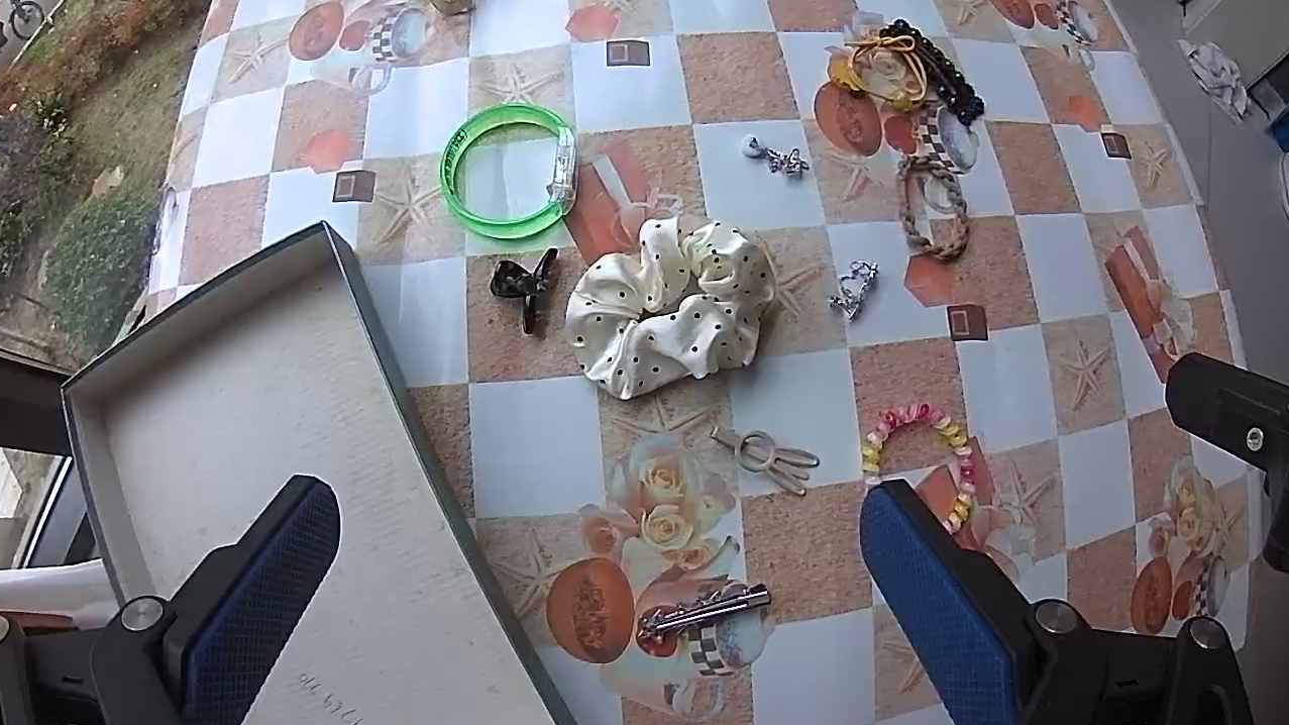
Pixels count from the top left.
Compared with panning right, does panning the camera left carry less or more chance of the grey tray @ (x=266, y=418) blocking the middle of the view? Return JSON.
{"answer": "more"}
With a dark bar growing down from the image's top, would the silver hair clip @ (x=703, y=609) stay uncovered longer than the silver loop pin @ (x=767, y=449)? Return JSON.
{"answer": "yes"}
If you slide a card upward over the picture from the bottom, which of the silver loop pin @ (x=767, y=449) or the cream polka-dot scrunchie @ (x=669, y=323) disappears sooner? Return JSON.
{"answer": "the silver loop pin"}
